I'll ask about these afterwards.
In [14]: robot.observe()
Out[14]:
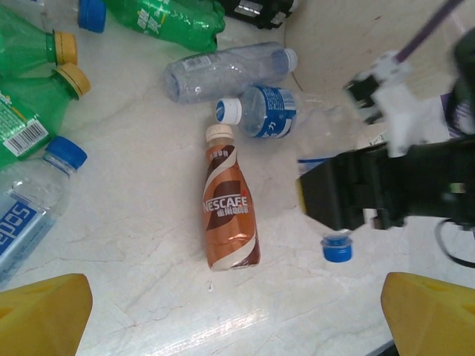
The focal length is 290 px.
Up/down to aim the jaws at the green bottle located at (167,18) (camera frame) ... Up.
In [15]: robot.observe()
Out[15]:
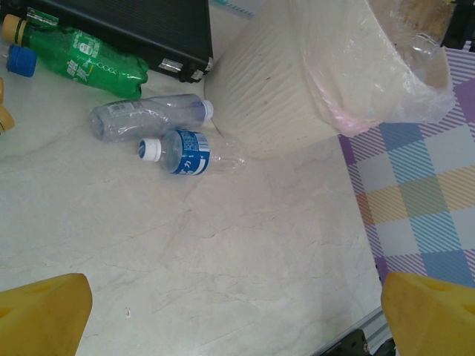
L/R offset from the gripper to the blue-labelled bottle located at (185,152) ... 6.3 cm to the left.
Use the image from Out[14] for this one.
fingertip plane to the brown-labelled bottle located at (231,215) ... 18.6 cm.
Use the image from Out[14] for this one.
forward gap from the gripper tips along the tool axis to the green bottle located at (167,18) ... 28.6 cm.
